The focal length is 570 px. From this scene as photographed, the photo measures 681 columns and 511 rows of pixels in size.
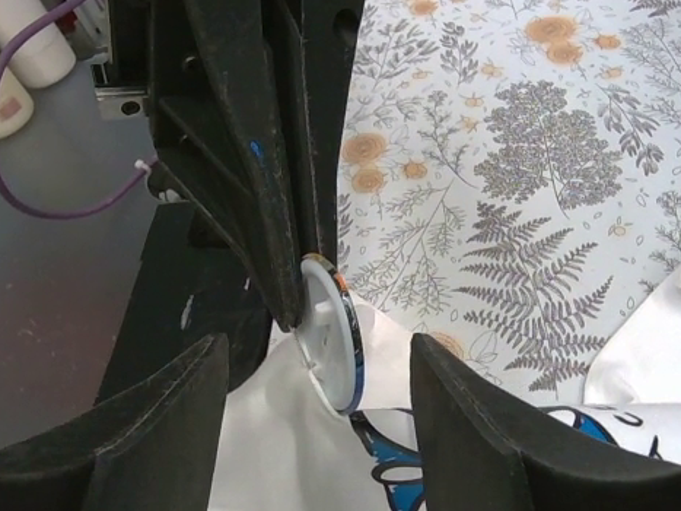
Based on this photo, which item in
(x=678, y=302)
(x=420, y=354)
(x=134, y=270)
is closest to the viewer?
(x=420, y=354)

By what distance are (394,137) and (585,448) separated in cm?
44.9

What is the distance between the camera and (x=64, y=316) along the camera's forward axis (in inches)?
18.26

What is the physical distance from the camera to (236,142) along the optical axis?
148 millimetres

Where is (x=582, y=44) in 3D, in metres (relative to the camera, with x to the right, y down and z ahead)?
(0.219, -0.191, 0.529)

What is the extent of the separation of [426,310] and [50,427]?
0.922 ft

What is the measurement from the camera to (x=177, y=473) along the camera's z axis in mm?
96

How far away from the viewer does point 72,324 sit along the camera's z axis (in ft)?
1.497

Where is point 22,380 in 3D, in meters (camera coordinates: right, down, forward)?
(-0.247, 0.097, 0.432)

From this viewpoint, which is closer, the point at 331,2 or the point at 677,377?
the point at 331,2

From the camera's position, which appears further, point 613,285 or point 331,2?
point 613,285

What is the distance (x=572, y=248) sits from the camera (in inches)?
15.56

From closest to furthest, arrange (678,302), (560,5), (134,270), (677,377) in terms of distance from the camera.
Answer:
(677,377) < (678,302) < (134,270) < (560,5)

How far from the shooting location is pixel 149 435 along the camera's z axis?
8.2 cm

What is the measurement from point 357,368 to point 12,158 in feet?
2.077

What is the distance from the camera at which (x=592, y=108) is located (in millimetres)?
476

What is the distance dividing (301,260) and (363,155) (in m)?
0.354

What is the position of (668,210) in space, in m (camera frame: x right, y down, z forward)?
(0.225, -0.030, 0.398)

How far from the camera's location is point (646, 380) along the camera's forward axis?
0.328 metres

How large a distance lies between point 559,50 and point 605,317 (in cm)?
28.7

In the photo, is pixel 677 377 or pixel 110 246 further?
pixel 110 246

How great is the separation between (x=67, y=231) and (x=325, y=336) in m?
0.460

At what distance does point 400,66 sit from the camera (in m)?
0.568
